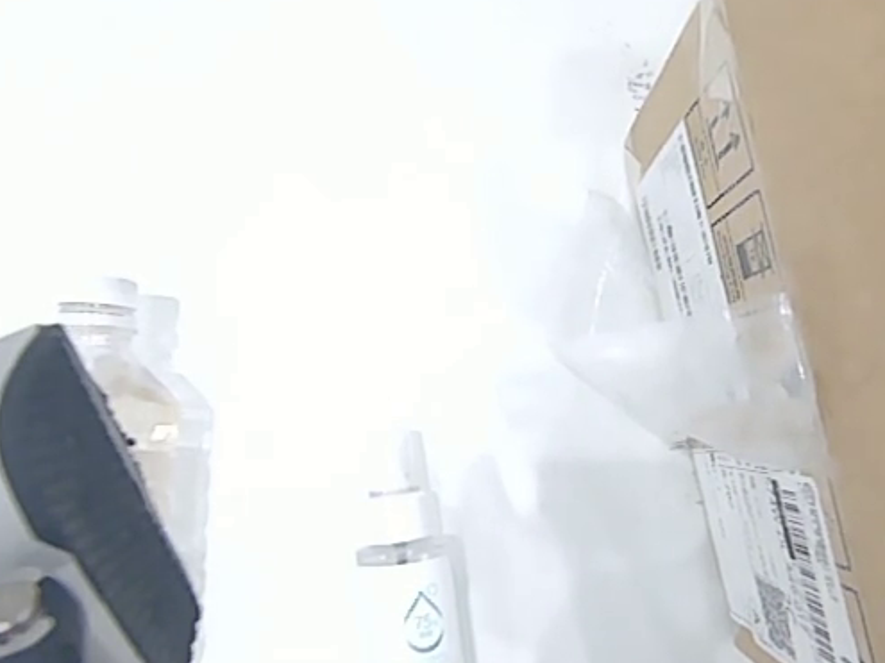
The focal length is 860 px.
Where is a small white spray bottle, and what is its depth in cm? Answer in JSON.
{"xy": [412, 617], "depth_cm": 33.6}
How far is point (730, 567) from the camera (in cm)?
36.3
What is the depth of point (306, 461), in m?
0.38
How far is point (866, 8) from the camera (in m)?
0.21
